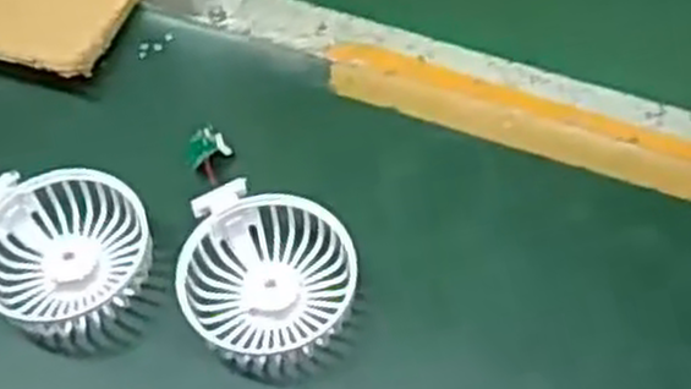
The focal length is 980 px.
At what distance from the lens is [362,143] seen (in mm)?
568

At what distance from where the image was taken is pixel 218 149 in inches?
22.15

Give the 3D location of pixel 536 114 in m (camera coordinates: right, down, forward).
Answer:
(0.111, -0.047, 0.563)

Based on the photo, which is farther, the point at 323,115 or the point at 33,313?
the point at 323,115

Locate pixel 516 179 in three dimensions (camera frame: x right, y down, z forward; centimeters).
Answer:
(9.6, -0.9, 54.3)

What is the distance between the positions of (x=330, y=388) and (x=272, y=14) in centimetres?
25.2

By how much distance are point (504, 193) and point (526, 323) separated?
3.09 inches

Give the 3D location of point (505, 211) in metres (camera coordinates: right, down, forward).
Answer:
(0.088, 0.009, 0.533)

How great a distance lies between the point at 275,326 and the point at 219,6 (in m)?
0.231

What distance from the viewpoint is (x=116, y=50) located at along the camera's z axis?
61.8cm

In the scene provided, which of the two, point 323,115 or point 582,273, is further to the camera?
point 323,115

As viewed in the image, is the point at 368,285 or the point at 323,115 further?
the point at 323,115

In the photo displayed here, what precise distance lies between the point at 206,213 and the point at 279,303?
6.3 cm

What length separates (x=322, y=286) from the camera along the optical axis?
51.4 cm

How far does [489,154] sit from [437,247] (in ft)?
0.217

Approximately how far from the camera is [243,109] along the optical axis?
589 millimetres

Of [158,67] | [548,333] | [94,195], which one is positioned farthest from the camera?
[158,67]

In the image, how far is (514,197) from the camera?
537 millimetres

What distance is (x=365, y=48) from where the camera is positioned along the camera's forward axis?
0.604 metres

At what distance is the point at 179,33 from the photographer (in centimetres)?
62.1

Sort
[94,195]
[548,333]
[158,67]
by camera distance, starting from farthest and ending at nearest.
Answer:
[158,67] > [94,195] > [548,333]

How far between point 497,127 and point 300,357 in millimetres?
175

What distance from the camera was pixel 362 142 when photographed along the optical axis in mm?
569
